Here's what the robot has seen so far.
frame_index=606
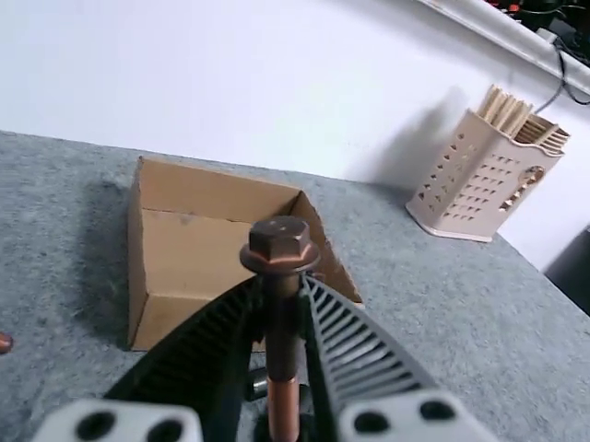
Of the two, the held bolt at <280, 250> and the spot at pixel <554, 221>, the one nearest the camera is the held bolt at <280, 250>.
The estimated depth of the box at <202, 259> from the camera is 347 millimetres.
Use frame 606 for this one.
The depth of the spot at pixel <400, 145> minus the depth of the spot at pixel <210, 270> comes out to 264 millimetres.
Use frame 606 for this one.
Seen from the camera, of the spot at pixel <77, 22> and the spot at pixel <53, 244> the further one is the spot at pixel <77, 22>.
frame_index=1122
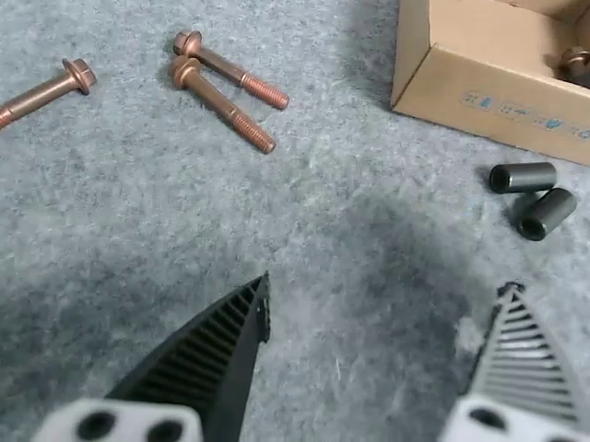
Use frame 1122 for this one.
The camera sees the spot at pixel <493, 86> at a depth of 233 millimetres.
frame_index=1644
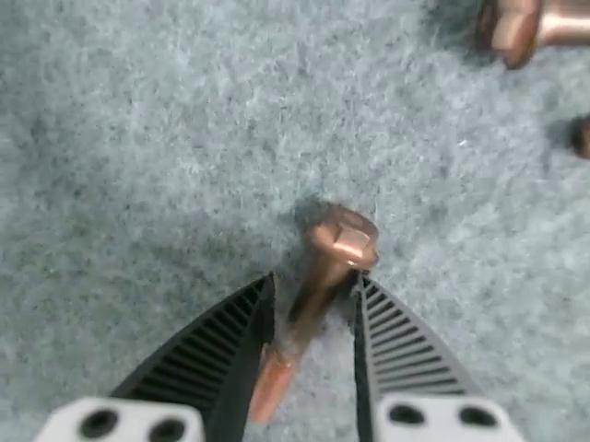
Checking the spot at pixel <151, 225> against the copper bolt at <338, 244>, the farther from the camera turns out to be the spot at pixel <151, 225>.
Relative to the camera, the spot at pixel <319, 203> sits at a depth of 117 millimetres.
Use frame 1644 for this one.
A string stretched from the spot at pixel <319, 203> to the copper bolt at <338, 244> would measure 17 millimetres.
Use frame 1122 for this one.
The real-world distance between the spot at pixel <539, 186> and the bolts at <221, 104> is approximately 193 millimetres.
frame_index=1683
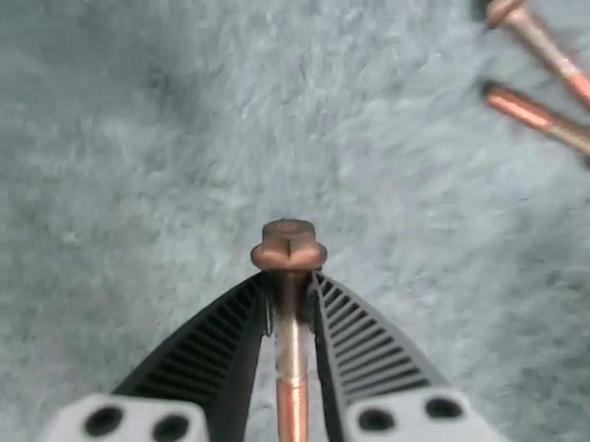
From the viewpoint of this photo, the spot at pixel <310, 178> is 189 millimetres away.
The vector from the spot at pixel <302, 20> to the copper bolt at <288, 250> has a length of 101 millimetres.
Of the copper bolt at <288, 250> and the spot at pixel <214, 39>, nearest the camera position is the copper bolt at <288, 250>.
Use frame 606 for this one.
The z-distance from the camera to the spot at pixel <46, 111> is 381 millimetres.
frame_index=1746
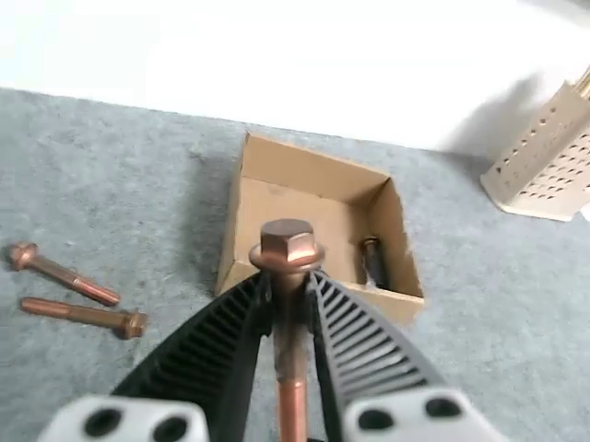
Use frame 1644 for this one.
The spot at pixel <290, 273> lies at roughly 123 millimetres from the camera.
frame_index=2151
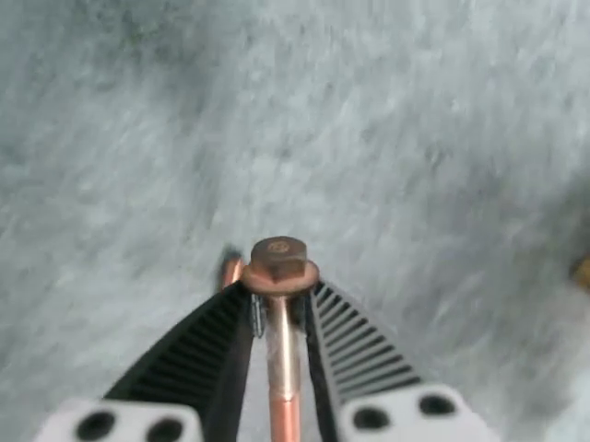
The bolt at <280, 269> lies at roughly 115 millimetres from the camera.
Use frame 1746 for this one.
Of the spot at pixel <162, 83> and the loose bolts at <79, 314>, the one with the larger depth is the spot at pixel <162, 83>.
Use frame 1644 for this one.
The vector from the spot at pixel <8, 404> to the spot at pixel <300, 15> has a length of 170 millimetres.
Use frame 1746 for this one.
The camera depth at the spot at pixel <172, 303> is 306 millimetres.
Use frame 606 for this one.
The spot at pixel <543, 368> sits 418 millimetres from the camera.
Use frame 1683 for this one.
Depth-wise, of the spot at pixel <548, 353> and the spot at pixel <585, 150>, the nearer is the spot at pixel <585, 150>.
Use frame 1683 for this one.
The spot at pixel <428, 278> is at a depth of 205 millimetres.
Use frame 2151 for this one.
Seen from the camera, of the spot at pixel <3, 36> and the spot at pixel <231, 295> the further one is the spot at pixel <3, 36>.
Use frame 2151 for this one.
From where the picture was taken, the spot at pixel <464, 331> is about 218 millimetres away.
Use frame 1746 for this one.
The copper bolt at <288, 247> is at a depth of 108 millimetres.
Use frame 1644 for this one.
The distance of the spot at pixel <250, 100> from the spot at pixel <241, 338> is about 63 millimetres.
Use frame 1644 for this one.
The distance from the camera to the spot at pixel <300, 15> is 107 millimetres.
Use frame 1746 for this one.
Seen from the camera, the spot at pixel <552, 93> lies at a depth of 569 millimetres.
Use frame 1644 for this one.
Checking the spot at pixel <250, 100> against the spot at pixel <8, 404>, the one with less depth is the spot at pixel <250, 100>.
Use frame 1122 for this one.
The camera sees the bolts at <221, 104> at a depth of 236 millimetres.
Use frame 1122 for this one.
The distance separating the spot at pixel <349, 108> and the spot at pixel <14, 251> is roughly 197 millimetres.
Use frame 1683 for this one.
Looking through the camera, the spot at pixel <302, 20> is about 167 millimetres away.
